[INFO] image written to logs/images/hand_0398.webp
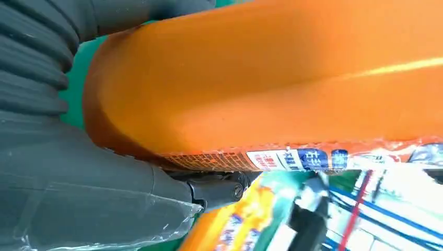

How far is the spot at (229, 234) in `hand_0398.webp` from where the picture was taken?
39.2 cm
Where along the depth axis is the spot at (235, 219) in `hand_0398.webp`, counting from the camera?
39.8 cm
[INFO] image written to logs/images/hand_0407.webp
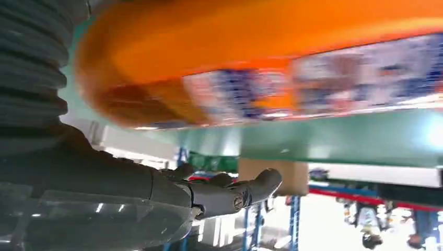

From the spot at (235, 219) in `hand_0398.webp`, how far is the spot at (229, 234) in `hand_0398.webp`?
2.7 cm
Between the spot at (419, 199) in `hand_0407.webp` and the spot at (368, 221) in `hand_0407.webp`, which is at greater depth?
The spot at (368, 221) in `hand_0407.webp`
